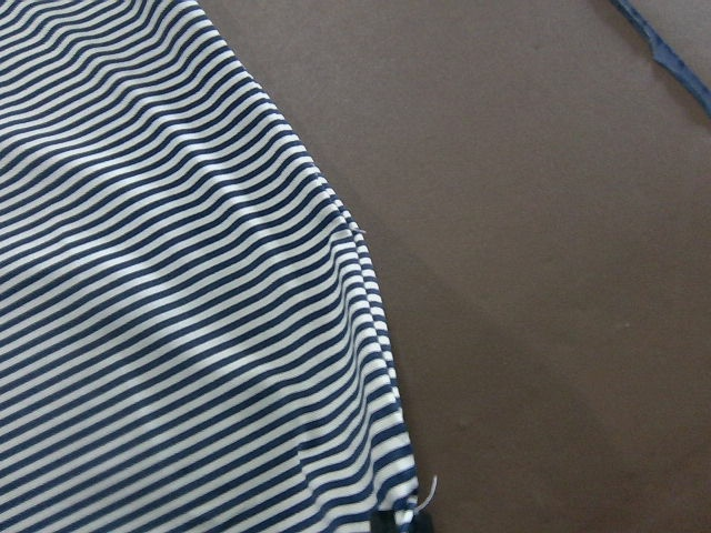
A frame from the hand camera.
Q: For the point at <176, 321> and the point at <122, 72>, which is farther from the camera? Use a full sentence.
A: Of the two, the point at <176, 321> and the point at <122, 72>, the farther is the point at <122, 72>.
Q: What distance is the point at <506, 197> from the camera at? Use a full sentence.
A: The distance between the lens and the point at <506, 197> is 21.9cm.
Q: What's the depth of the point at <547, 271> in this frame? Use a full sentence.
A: The distance between the lens and the point at <547, 271> is 21.1cm.
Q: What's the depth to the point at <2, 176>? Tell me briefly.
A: The camera is separated from the point at <2, 176> by 23.5cm.
